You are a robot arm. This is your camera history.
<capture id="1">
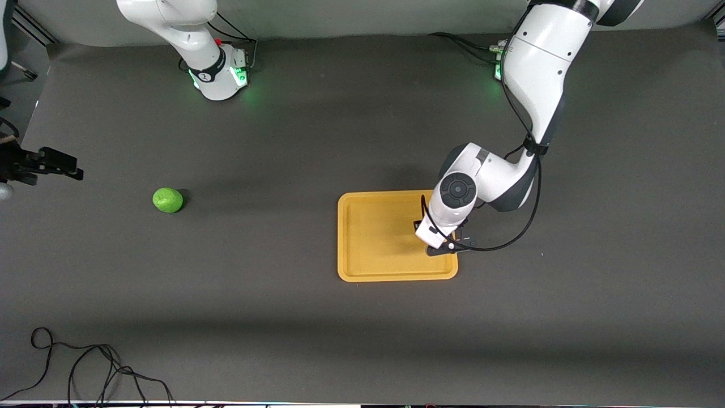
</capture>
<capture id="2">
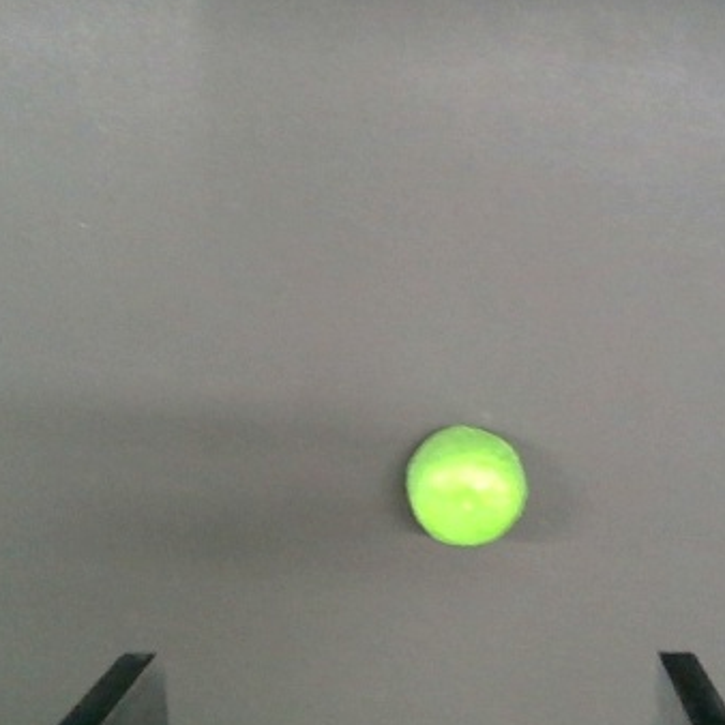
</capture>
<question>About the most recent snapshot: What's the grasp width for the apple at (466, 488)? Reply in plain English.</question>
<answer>Looks like 75 mm.</answer>
